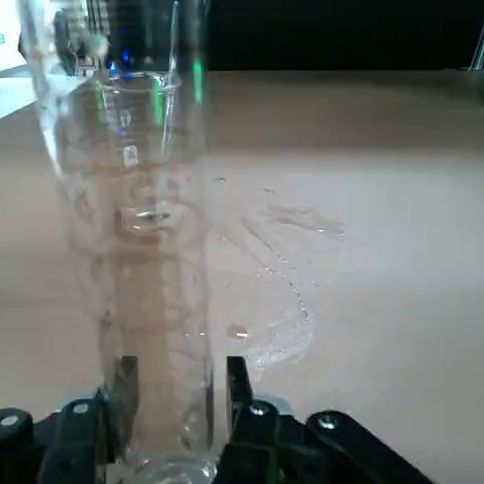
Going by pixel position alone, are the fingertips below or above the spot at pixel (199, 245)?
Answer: Below.
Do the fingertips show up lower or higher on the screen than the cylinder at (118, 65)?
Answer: Lower.
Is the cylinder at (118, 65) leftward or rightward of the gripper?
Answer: Left.
